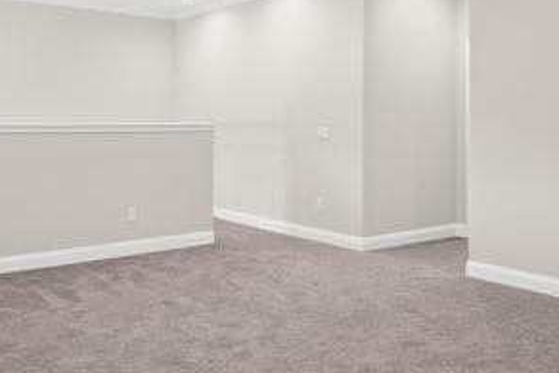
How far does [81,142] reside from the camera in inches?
198

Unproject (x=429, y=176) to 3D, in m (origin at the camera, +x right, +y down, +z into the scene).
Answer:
(1.52, -0.12, 6.40)

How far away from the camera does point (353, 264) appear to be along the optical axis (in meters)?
5.28

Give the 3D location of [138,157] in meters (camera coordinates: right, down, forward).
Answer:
(-1.29, -0.27, 5.42)

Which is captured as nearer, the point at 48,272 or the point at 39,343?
the point at 39,343

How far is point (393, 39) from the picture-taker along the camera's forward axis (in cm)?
593

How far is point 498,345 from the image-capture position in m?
3.47

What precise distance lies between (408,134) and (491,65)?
61.5 inches

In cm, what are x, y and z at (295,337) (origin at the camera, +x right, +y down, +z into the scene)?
(8, 82, 349)

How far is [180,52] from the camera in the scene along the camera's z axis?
816 centimetres

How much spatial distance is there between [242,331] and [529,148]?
98.2 inches

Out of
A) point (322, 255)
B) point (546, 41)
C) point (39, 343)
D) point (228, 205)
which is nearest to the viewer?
point (39, 343)

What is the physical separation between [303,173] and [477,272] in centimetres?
213

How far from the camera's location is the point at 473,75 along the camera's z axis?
4.82 metres

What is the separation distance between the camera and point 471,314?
400 centimetres

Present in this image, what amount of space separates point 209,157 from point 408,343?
3018mm

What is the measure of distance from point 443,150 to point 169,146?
9.43 ft

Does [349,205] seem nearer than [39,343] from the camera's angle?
No

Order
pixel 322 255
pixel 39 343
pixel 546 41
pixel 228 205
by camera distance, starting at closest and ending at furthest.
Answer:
pixel 39 343 → pixel 546 41 → pixel 322 255 → pixel 228 205

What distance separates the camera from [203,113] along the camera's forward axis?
7.82 m

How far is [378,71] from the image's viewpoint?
19.1 feet

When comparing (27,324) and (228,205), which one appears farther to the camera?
(228,205)

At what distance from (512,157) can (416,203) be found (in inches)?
68.5
